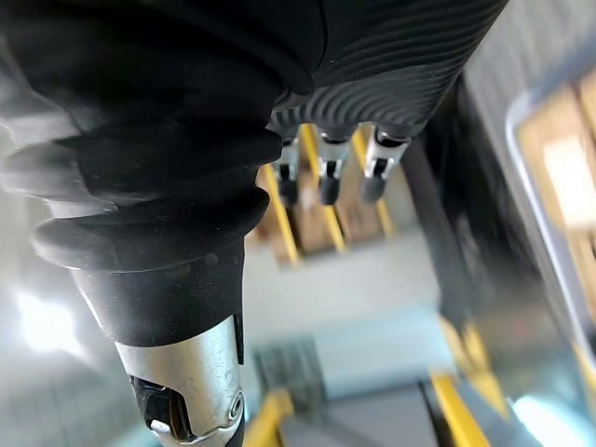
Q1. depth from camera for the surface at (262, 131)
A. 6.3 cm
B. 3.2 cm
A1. A. 6.3 cm

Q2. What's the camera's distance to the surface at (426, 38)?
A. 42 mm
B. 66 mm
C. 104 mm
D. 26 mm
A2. B. 66 mm

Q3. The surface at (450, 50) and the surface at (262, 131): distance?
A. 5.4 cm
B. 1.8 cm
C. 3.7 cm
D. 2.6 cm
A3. A. 5.4 cm

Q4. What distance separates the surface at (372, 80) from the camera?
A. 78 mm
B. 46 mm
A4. A. 78 mm

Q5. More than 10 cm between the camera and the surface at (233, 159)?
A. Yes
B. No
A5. B. No

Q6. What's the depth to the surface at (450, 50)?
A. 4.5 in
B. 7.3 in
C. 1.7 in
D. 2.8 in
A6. D. 2.8 in

